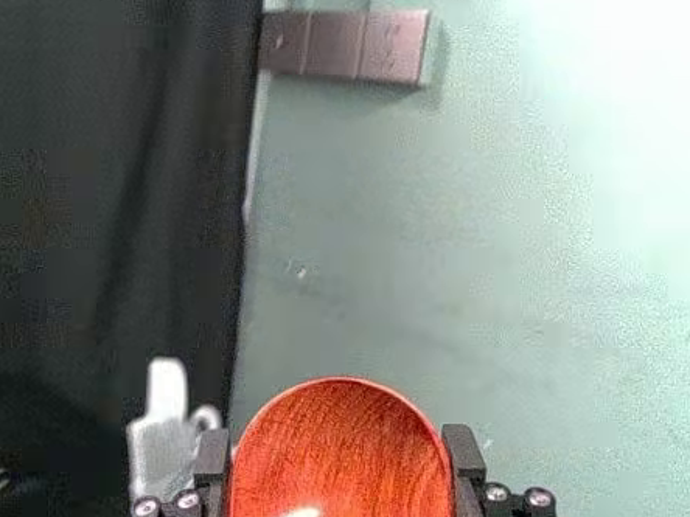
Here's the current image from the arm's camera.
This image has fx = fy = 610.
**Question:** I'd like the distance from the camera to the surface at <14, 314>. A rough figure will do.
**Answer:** Somewhere near 79cm.

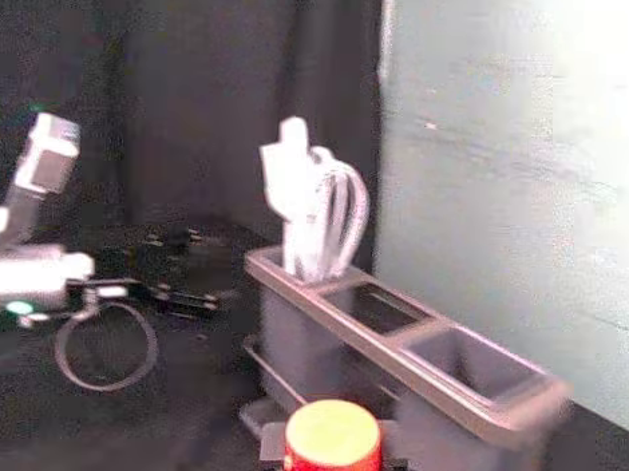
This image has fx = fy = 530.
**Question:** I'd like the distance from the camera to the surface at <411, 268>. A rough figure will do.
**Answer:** Somewhere near 104cm.

